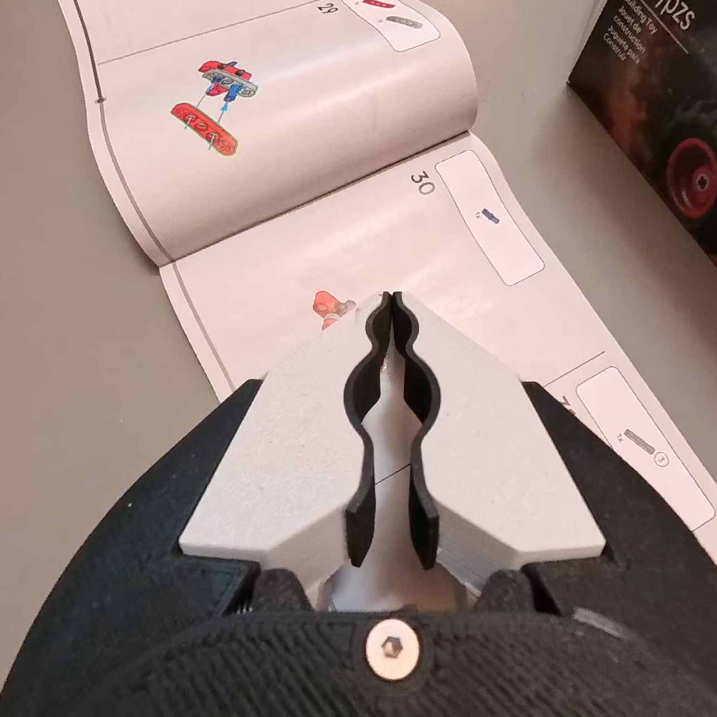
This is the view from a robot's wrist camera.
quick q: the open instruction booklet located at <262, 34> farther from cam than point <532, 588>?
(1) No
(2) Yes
(2)
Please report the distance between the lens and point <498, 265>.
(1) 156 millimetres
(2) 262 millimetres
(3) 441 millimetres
(1)
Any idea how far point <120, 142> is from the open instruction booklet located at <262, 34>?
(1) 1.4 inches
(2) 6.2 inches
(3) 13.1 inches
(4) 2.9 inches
(4)
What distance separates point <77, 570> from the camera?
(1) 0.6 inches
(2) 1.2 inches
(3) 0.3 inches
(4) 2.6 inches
(4)
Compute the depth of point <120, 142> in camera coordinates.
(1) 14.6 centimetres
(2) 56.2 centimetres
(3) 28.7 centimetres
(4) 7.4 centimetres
(1)
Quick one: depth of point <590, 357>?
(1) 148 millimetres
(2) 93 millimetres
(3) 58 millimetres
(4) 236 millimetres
(1)
